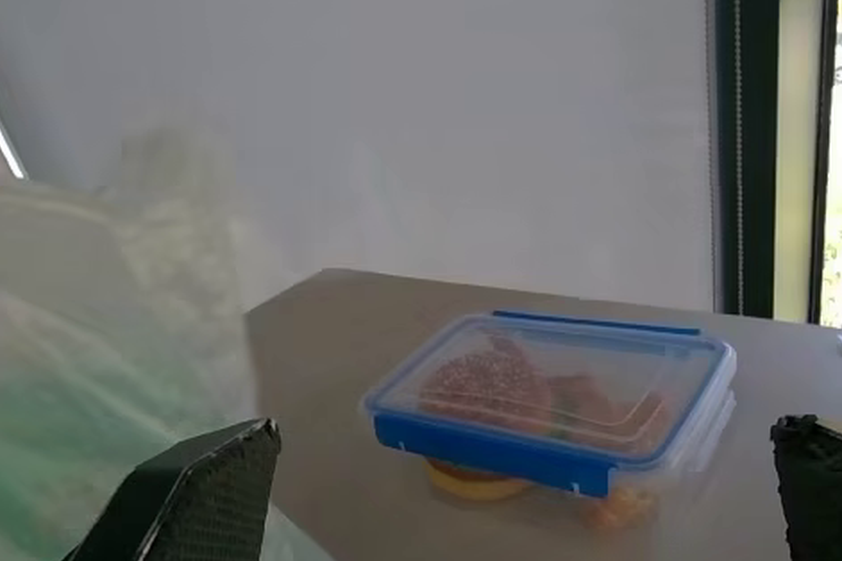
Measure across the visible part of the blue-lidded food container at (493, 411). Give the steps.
Real size ≈ 20.0 cm
Edge pixels: (365, 400), (721, 431)
Size in the image = √((721 − 365)² + (431 − 400)²) = 357 px
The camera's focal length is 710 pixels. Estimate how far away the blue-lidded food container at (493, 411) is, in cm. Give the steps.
Depth = focal length × real size ÷ size in the image = 710 × 20.0 ÷ 357 = 39.8 cm
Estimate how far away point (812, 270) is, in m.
0.803
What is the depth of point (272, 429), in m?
0.102
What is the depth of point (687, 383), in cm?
37.1
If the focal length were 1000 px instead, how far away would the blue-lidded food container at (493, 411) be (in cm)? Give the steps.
Depth = focal length × real size ÷ size in the image = 1000 × 20.0 ÷ 357 = 56.0 cm
